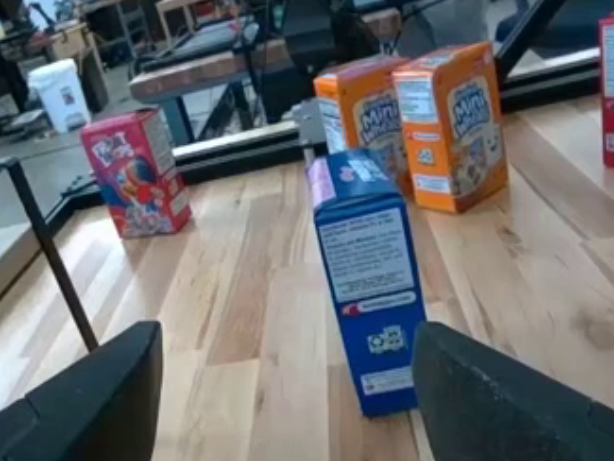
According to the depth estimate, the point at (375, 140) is 54.9 cm from the camera.
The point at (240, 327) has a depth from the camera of 43.8 cm.
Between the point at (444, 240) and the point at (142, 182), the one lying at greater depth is the point at (142, 182).
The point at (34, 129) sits 457.1 cm from the camera.
